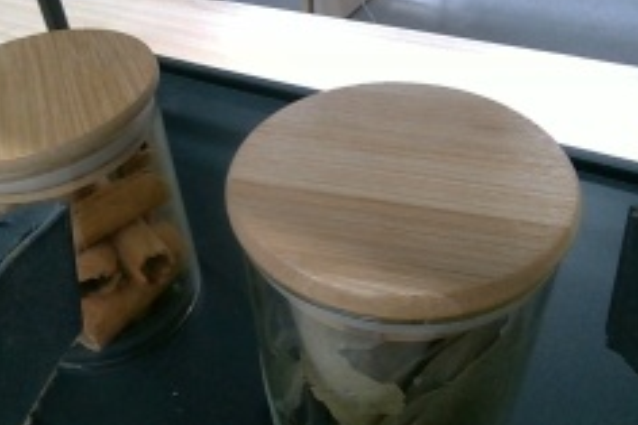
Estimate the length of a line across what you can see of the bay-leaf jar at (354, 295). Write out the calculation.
True size ≈ 5.1 cm
Edge pixels: (252, 295), (544, 295)
Apparent size = 544 - 252 = 292 px
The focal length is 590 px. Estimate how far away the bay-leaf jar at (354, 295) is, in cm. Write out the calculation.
Distance = focal length * true size / apparent size = 590 * 5.1 / 292 = 10.3 cm
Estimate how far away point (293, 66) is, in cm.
35.6
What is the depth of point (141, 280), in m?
0.159
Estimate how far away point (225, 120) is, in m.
0.291
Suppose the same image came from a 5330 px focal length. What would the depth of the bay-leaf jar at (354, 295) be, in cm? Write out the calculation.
Distance = focal length * true size / apparent size = 5330 * 5.1 / 292 = 93.1 cm
